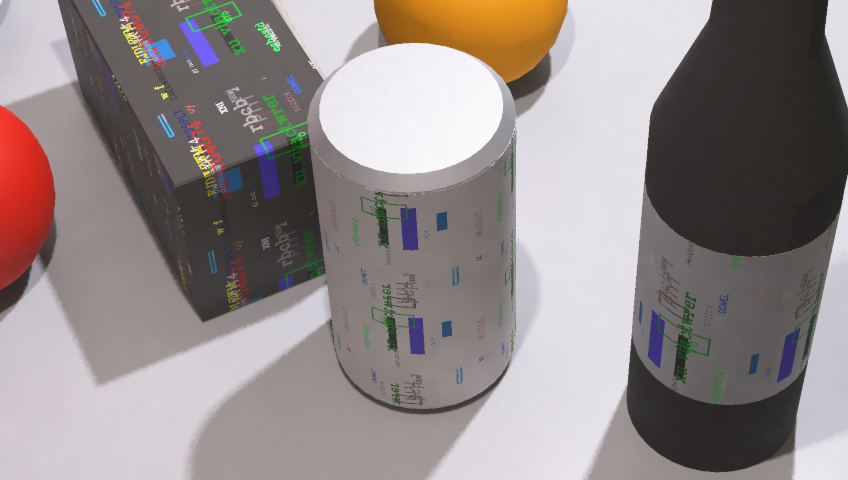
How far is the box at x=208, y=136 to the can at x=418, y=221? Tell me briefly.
It comes to 10.4 centimeters.
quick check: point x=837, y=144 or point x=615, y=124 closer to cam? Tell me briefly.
Point x=837, y=144 is nearer.
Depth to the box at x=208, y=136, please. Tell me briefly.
Close to 61.3 centimeters.
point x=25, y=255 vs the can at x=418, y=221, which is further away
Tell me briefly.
Point x=25, y=255 is more distant.
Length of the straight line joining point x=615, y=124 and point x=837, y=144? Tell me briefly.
Roughly 21.7 centimeters.
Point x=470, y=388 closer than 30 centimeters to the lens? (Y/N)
N.
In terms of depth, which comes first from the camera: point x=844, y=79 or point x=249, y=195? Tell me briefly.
Should be point x=249, y=195.
